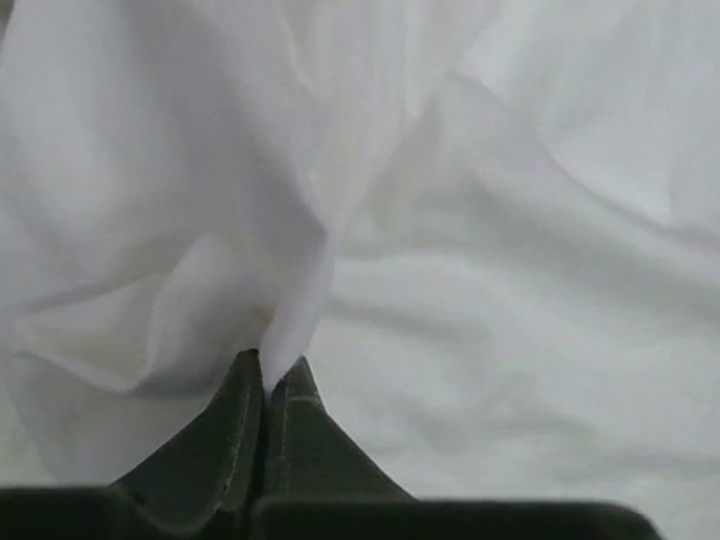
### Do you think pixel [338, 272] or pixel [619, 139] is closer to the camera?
Pixel [338, 272].

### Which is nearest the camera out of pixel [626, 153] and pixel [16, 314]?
Pixel [16, 314].

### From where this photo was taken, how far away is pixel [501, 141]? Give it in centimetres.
20.6 cm.

